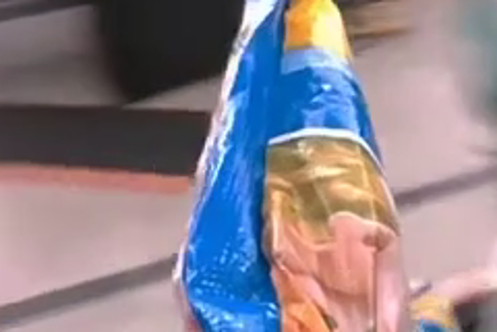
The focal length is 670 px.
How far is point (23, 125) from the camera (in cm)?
244.0
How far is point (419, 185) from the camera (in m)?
1.991
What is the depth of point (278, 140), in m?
0.090
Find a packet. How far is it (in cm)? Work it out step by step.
Location: (288, 266)
Edges: (180, 267), (400, 250)
Apparent size = √((400 - 180)² + (267 - 250)²) = 221 px
Real size ≈ 2.8 cm
Distance = focal length × real size / apparent size = 670 × 2.8 / 221 = 8.5 cm
